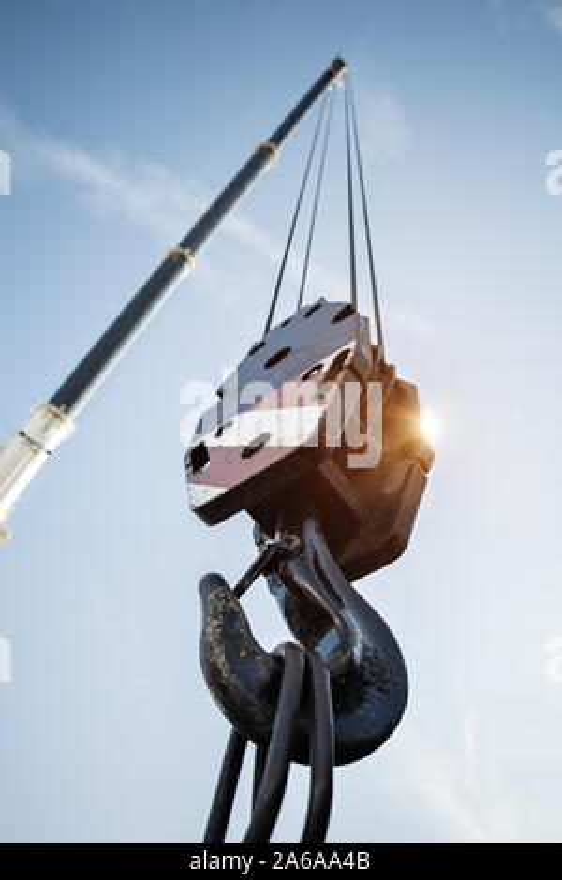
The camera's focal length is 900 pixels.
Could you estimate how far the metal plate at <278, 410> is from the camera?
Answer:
1.87 meters
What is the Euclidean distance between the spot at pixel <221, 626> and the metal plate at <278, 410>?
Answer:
0.53 meters
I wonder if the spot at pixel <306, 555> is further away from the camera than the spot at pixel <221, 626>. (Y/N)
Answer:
Y
